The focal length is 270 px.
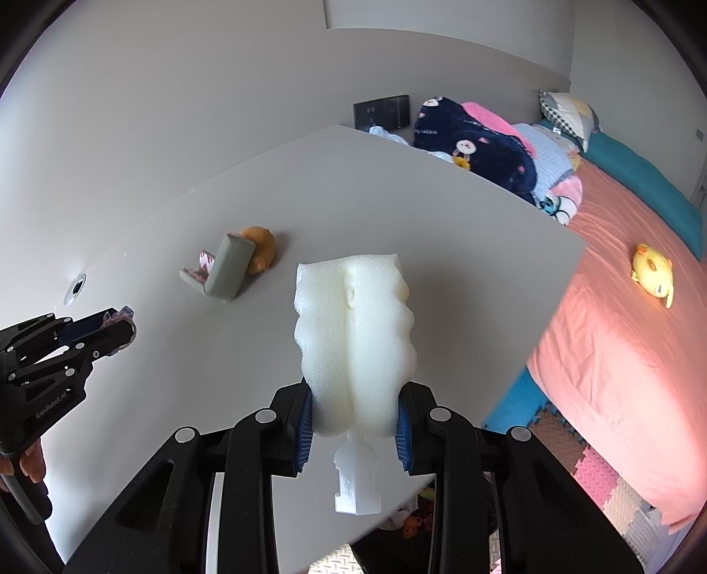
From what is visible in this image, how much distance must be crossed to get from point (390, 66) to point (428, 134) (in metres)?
0.19

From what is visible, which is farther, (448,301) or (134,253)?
(134,253)

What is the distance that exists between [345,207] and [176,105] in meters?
0.33

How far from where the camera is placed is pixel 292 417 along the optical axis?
0.08 m

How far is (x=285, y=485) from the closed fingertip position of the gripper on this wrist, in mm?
92

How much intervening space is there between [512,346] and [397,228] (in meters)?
0.15

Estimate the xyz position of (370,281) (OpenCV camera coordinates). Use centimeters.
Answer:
(0.7, -0.6, 11.9)

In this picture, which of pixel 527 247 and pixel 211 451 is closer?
pixel 211 451

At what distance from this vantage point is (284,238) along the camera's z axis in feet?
0.88

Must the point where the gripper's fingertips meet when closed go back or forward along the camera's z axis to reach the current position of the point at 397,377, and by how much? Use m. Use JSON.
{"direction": "back", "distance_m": 0.034}

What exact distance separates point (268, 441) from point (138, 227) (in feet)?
1.47

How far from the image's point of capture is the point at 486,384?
164 millimetres

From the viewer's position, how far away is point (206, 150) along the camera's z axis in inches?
13.93

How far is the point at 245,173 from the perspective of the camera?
0.38 meters

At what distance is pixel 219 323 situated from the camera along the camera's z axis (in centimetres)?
20.9

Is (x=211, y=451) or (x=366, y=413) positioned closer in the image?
(x=211, y=451)

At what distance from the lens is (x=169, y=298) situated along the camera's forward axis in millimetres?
232

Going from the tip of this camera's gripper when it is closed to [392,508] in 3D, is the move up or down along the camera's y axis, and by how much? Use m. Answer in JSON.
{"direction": "down", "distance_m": 0.089}

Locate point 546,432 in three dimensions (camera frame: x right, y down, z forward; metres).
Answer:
(0.699, 0.496, 0.706)

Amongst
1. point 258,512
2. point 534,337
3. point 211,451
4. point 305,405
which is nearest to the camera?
point 258,512

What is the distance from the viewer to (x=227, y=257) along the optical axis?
19.1 cm

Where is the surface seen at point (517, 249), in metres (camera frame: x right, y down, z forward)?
(0.164, -0.047, 0.236)

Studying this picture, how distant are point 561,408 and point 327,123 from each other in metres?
1.10

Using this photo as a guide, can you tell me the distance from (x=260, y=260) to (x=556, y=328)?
0.76 m

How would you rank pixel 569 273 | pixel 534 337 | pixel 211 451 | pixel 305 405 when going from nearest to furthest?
1. pixel 211 451
2. pixel 305 405
3. pixel 534 337
4. pixel 569 273

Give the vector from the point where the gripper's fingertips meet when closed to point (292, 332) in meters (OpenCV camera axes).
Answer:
(-0.047, -0.009, 0.071)

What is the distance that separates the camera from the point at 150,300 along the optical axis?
233 millimetres
